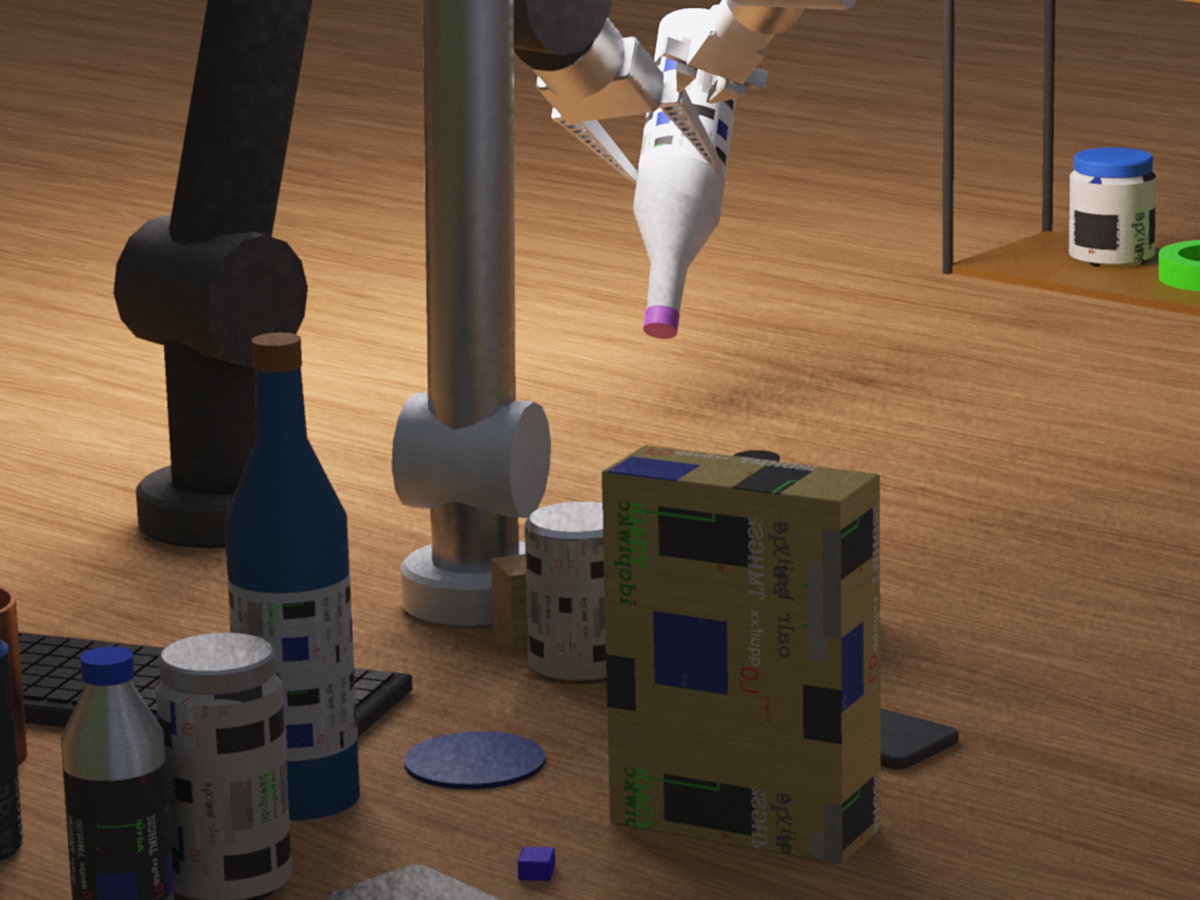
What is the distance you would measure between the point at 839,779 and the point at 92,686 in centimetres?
44.6

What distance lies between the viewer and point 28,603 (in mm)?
2690

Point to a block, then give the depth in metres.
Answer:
(536, 863), 2.179 metres

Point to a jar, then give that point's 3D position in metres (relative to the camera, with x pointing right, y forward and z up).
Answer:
[225, 766], at (-0.218, 2.128, -0.184)

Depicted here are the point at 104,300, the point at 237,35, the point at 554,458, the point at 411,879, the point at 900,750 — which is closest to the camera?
the point at 411,879

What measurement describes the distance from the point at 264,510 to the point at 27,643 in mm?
392

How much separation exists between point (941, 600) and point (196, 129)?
2.192ft

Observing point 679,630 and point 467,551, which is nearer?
point 679,630

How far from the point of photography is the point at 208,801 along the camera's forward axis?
7.002 ft

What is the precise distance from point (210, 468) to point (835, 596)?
0.798 meters

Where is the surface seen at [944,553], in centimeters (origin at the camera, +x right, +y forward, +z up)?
(25.9, 274.9, -7.8)

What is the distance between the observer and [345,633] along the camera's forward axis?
226.9 cm

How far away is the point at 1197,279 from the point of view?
344.1 cm

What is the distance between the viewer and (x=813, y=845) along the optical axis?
220.1 cm

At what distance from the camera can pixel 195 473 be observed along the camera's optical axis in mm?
2815

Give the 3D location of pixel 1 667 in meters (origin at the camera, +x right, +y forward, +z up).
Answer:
(-0.360, 2.200, -0.131)

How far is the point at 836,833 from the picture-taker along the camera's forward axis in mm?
2191

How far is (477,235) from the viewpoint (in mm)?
2561

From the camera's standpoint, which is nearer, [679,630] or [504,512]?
[679,630]
